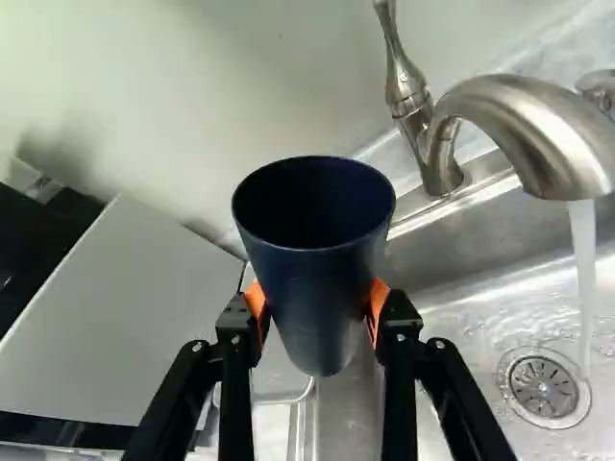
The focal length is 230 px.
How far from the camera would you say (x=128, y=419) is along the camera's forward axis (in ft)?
1.028

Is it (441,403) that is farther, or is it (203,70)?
(203,70)

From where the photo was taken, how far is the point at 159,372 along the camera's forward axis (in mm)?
375

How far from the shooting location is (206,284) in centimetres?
49.2

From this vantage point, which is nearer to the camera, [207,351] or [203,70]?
[207,351]

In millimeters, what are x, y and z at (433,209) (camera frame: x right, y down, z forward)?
(186, -49, 361)

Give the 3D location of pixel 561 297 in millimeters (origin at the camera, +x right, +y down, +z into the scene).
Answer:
(407, 93, 369)

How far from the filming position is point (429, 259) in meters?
0.422

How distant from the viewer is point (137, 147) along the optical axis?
0.432 meters

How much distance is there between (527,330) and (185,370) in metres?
0.508

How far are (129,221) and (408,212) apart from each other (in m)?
0.498

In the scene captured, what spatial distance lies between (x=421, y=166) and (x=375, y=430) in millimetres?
441

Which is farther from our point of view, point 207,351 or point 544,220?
point 544,220

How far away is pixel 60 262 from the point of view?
0.341 m

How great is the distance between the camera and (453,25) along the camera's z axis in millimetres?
300

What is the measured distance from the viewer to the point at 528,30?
0.984 feet

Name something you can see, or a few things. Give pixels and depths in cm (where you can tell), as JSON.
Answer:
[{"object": "dark blue cup", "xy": [312, 307]}, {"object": "faucet", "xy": [539, 124], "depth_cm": 12.3}]

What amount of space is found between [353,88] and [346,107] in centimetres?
2.8
